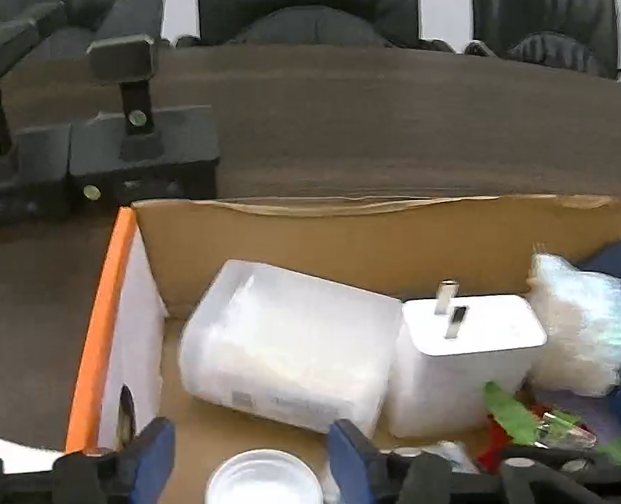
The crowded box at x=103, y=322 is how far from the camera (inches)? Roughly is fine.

6in

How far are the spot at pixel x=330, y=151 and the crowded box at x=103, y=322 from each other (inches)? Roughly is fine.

11in

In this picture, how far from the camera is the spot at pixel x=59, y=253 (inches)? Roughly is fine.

12in

